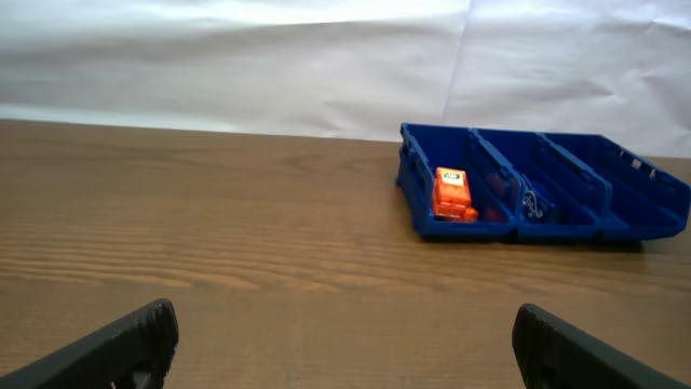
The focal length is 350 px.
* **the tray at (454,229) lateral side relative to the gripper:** right
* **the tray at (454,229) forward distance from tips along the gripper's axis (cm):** 25.4
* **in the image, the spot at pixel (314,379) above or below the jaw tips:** below
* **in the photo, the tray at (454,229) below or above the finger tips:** above
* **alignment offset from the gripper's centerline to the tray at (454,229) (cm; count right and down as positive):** [10.7, 12.5]
